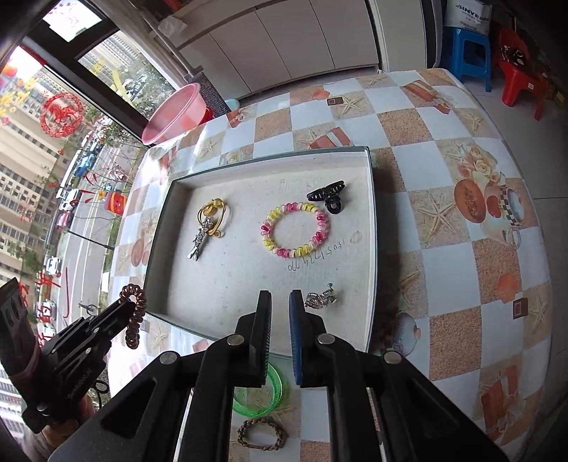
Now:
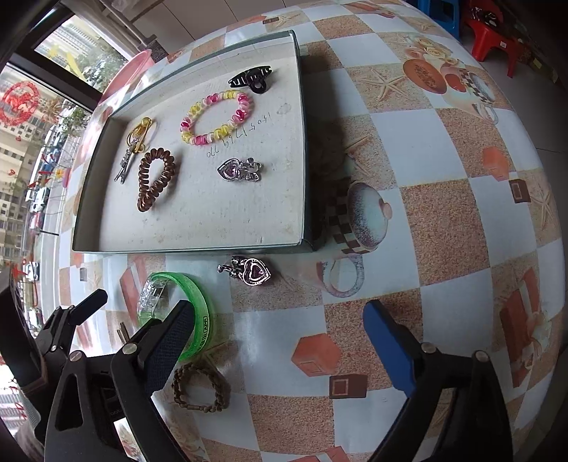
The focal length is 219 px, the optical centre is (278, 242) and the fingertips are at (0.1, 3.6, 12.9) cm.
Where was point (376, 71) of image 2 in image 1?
[432, 197]
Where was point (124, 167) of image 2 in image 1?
[197, 246]
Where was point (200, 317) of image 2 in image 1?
[277, 391]
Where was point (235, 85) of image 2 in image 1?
[313, 199]
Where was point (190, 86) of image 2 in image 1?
[262, 174]
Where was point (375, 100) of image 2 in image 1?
[427, 235]
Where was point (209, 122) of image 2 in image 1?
[288, 232]
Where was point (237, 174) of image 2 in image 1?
[322, 303]
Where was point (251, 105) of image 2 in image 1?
[327, 225]
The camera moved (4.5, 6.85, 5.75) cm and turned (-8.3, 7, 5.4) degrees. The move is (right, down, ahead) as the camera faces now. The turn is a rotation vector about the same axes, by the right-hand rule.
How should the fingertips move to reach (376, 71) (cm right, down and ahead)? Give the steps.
In image 1: (432, 197)
Lens distortion: too large to triangulate
Depth by eye ≈ 14.1 cm
Right of the camera ≈ 9.1 cm
Down from the camera ≈ -15.9 cm
Offset = (right, down, depth) - fingertips = (9.1, -15.9, 14.1) - (0.1, 3.6, 12.9) = (9.0, -19.5, 1.2) cm
Between the fingers? no
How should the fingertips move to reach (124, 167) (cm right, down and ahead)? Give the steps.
In image 1: (197, 246)
Lens distortion: too large to triangulate
Depth by eye ≈ 20.5 cm
Right of the camera ≈ -18.7 cm
Down from the camera ≈ -9.1 cm
Offset = (right, down, depth) - fingertips = (-18.7, -9.1, 20.5) - (0.1, 3.6, 12.9) = (-18.8, -12.7, 7.6) cm
Between the fingers? no
